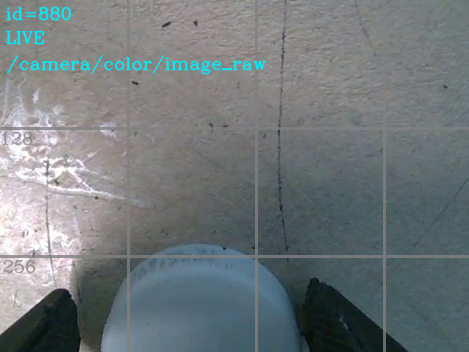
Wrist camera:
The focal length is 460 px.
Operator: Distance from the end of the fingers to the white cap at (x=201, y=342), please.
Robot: approx. 0.4 inches
